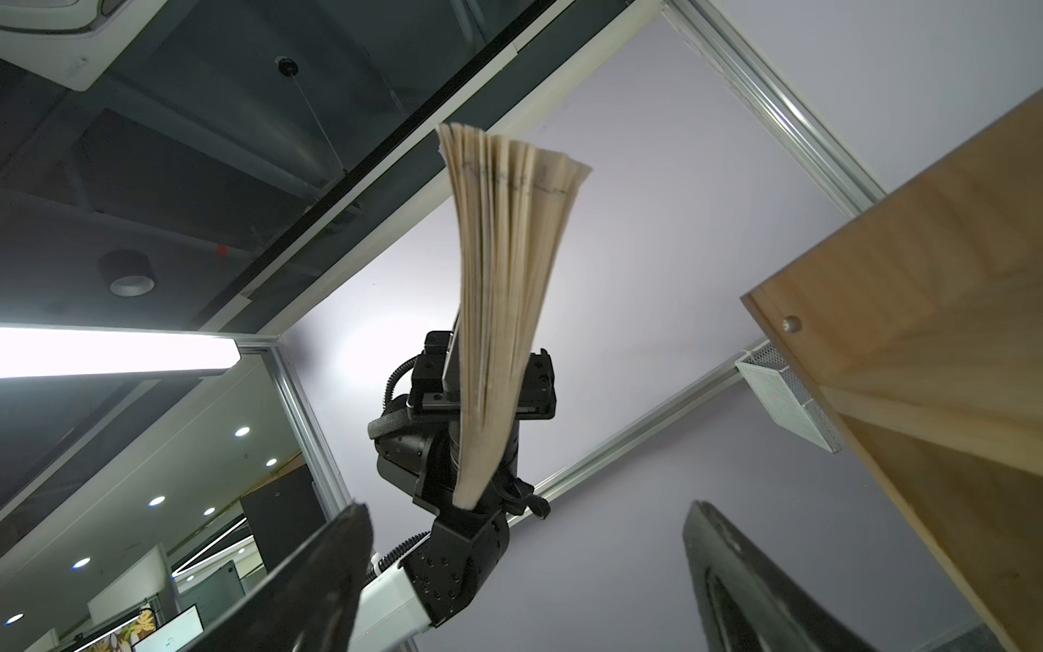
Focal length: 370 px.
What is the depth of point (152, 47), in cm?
149.6
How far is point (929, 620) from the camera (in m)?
0.477
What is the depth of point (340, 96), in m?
2.169
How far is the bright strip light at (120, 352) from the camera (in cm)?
52.1
